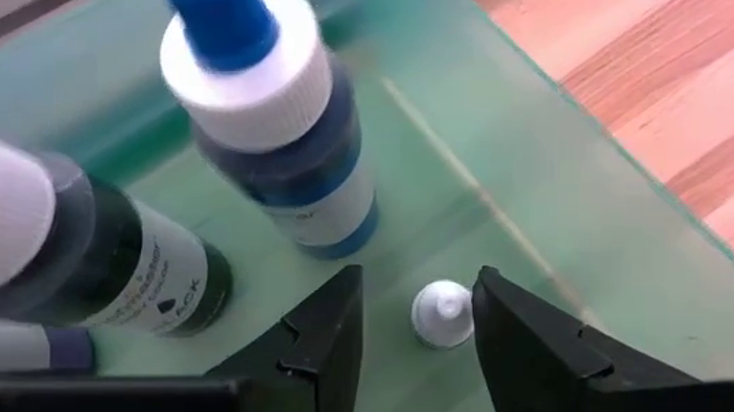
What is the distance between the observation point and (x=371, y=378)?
0.145 metres

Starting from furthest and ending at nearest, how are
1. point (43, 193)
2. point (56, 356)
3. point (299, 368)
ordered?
point (56, 356) > point (43, 193) > point (299, 368)

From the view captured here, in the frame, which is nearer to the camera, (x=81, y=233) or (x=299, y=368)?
(x=299, y=368)

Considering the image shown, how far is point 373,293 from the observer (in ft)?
0.507

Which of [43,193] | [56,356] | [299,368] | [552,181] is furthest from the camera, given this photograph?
[552,181]

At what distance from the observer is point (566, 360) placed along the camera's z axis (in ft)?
0.205

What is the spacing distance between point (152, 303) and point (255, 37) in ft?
0.257

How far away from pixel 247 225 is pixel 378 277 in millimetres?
53

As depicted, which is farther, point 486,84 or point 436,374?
point 486,84

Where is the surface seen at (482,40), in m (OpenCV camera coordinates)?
(0.049, -0.069, 0.185)

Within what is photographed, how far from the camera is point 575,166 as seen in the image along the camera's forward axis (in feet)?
0.535

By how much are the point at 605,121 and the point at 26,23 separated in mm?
258

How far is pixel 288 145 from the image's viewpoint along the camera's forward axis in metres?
0.084

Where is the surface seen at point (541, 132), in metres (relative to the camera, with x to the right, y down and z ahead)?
(0.068, -0.029, 0.169)

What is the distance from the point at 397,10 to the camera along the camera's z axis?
191 mm

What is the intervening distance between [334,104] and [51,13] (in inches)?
7.89

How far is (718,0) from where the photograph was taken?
18.1 cm

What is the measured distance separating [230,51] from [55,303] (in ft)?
0.205

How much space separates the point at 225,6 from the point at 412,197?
11.1 cm

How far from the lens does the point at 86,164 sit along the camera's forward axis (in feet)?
0.566

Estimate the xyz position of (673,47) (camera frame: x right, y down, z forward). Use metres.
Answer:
(0.126, -0.065, 0.176)

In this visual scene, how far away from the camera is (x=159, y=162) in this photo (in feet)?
0.582

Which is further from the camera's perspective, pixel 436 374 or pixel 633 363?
pixel 436 374
